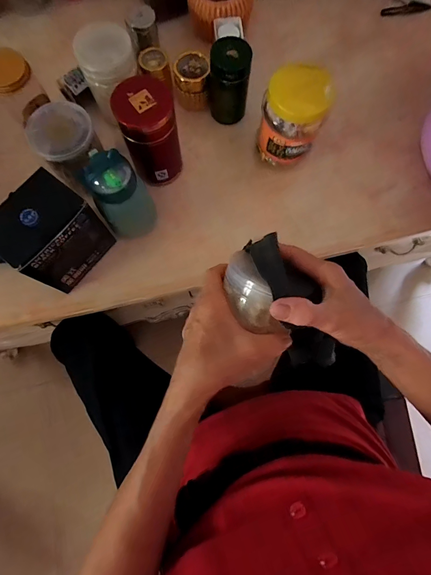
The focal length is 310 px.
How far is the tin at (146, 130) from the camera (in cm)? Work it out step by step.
Edges: (130, 77), (173, 180)
Real size ≈ 16.7 cm
Apparent size = √((173 - 130)² + (180 - 77)²) = 112 px
Depth = focal length · real size / apparent size = 310 · 16.7 / 112 = 46.2 cm
